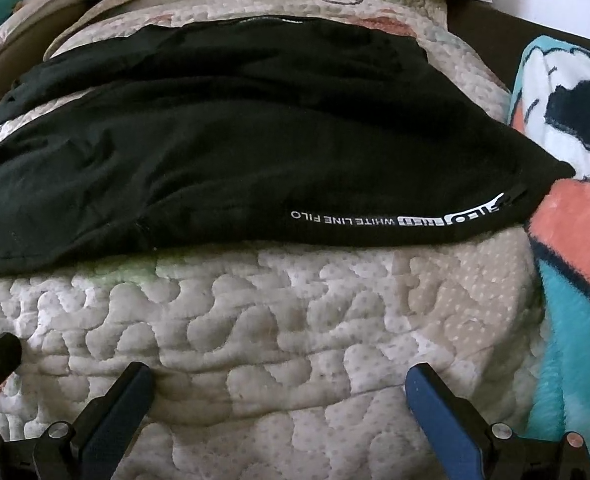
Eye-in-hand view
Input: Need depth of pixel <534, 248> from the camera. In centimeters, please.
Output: About 13.2 cm.
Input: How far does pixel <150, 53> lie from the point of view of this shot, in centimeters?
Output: About 19.1 cm.
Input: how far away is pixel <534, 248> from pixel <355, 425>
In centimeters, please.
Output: About 13.4 cm.
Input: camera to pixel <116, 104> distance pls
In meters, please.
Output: About 0.191 m.
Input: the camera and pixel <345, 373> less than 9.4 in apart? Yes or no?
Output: Yes.
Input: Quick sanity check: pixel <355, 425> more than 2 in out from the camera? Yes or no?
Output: Yes.
